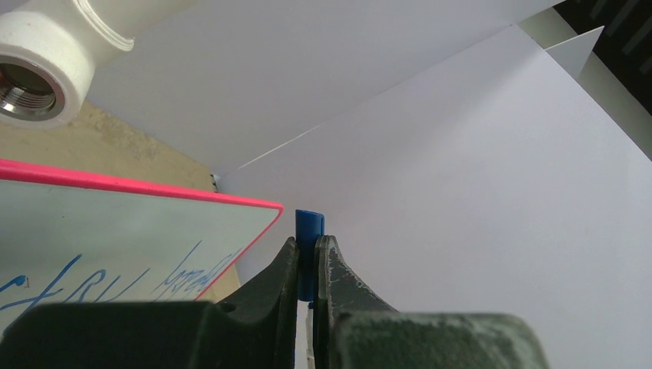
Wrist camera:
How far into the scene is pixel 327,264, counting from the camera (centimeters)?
11 centimeters
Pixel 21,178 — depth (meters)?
0.12 meters
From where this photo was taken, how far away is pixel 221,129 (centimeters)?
80 centimeters
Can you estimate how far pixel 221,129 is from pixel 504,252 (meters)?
0.71 meters
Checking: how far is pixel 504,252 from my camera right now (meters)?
0.70 meters
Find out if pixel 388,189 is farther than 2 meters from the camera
no
